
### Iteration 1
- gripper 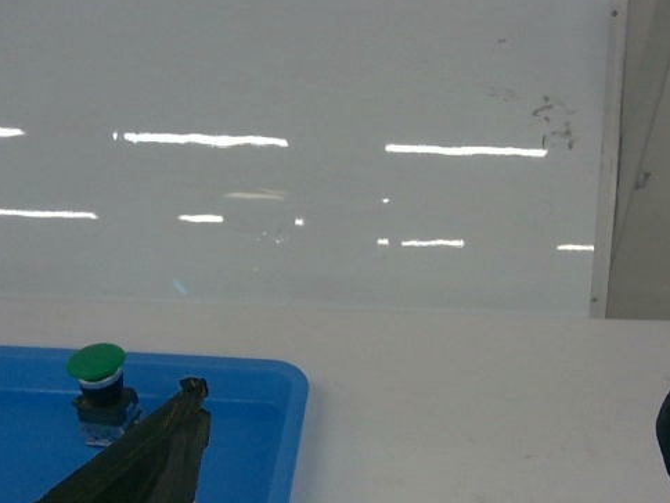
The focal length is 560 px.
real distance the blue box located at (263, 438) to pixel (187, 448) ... 0.370m

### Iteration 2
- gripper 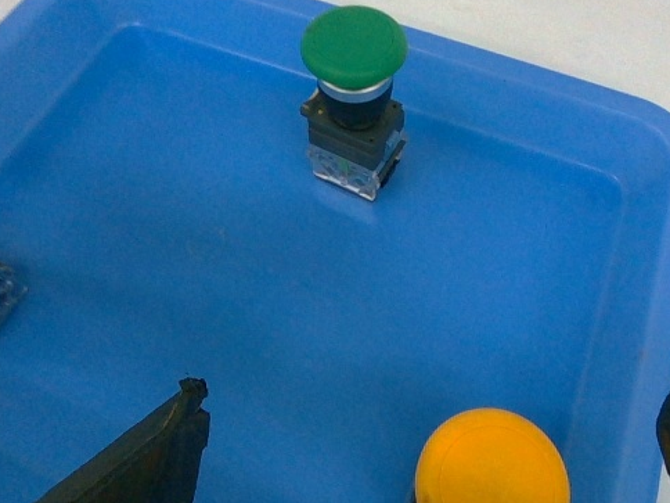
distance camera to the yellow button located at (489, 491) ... 0.134m
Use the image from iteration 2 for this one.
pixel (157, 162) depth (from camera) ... 0.306m
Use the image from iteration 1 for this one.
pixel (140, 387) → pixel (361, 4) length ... 0.445m
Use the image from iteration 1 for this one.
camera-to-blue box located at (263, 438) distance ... 0.439m
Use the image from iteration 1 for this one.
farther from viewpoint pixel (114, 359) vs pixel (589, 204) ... pixel (589, 204)
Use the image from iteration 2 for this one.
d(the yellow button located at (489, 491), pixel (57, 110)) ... 0.290m
